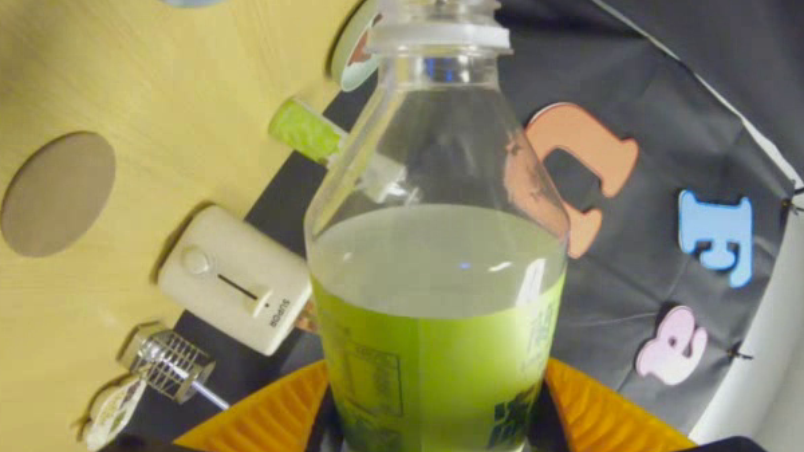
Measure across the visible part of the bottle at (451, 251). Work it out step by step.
True size ≈ 5.4 cm
Edge pixels: (307, 251), (566, 251)
Size in pixels = 566 - 307 = 259 px
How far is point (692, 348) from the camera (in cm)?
99.7
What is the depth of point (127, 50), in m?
0.216
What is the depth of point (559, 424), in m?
0.087
